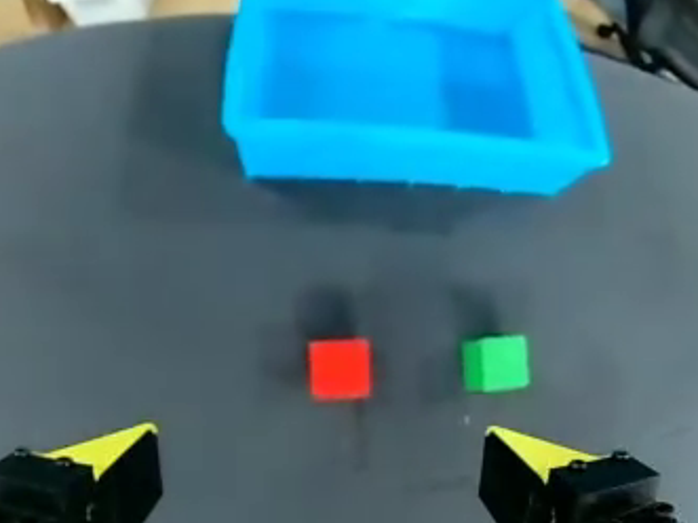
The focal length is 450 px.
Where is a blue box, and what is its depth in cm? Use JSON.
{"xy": [386, 152], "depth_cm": 24.3}
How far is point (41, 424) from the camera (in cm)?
23.4
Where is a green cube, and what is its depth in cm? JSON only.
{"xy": [494, 365], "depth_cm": 23.6}
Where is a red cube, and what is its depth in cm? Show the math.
Position in the image: (340, 367)
Endpoints: (308, 370), (372, 370)
Span in the image = 372 - 308 = 64 px
Actual span ≈ 3.3 cm
Distance from the camera = focal length · actual span / span in the image = 450 · 3.3 / 64 = 23.2 cm
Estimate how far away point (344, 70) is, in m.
0.303
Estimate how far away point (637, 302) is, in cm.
28.2
